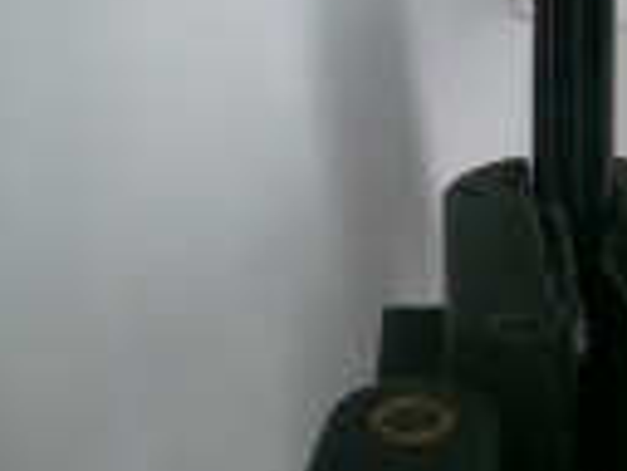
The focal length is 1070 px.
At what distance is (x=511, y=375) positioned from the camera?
78mm

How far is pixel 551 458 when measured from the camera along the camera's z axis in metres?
0.08

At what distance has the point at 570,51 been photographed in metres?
0.10

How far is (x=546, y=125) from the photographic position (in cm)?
10.1

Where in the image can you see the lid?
(124,51)

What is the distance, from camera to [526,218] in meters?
0.10
